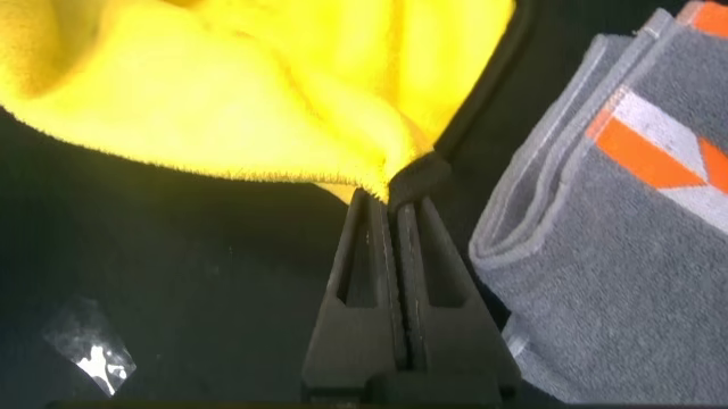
Could you estimate how far the grey towel at column 637, row 227 is from the camera, in mm? About 160 mm
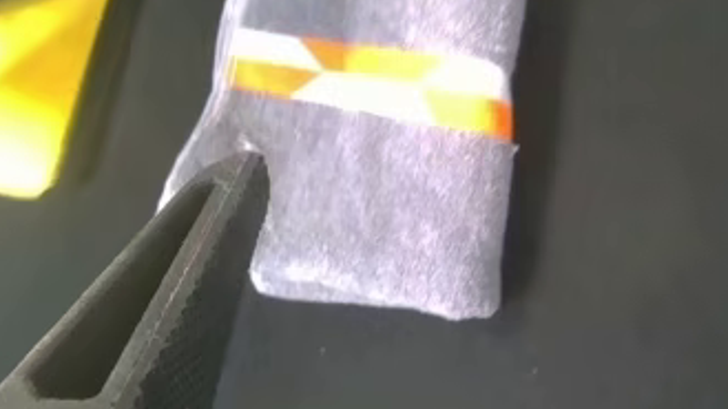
Could you estimate how far the grey towel at column 375, row 140 is from the camera, in mm? About 355 mm
